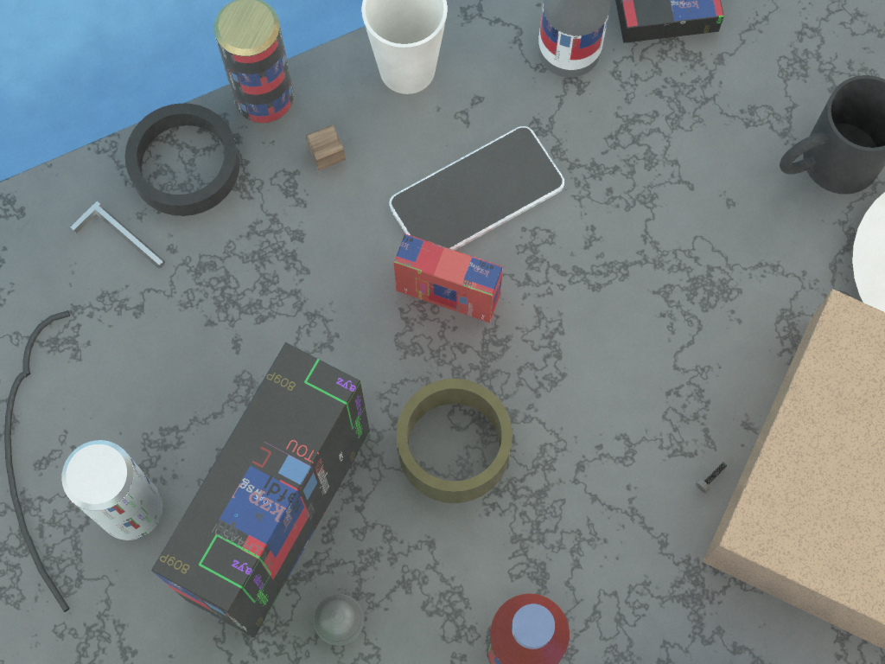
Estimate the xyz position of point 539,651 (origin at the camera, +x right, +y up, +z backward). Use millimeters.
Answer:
(69, -228, -1111)

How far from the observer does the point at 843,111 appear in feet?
4.427

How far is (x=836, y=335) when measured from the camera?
4.053 feet

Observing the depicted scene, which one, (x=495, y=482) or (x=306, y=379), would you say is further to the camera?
(x=495, y=482)

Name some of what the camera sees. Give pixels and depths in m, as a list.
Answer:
- can (111, 489): 1.144 m
- hex key (119, 229): 1.341 m

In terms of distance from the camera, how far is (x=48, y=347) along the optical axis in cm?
131.7

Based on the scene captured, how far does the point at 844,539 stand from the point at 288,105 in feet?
1.959

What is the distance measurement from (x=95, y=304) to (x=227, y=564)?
0.327 meters

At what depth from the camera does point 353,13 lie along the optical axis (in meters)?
1.696

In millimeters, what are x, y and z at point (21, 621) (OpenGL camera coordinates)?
(-337, -232, -1248)

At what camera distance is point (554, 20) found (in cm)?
131.0

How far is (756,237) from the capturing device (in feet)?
4.417

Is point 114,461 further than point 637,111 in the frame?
No

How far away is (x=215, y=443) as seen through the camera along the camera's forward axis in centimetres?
129.2

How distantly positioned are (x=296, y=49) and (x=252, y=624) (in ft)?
2.416

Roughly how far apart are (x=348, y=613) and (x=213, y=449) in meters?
0.186

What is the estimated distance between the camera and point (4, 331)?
52.03 inches

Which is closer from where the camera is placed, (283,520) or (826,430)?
(283,520)
